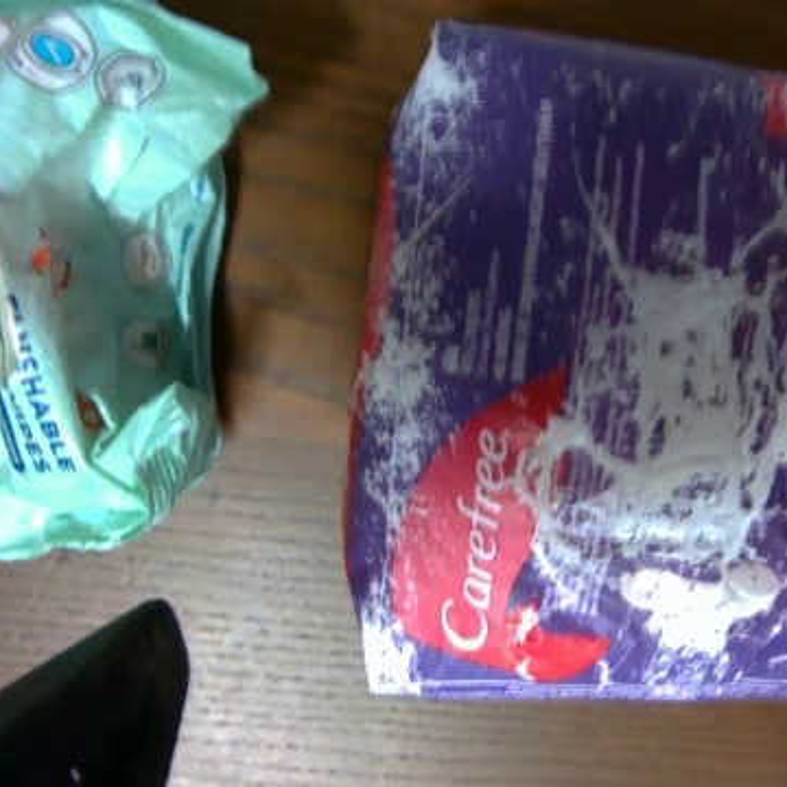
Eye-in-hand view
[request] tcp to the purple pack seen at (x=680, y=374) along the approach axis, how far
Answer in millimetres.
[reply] 43 millimetres
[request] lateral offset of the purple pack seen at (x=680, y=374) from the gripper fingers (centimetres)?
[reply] right: 3.2 centimetres
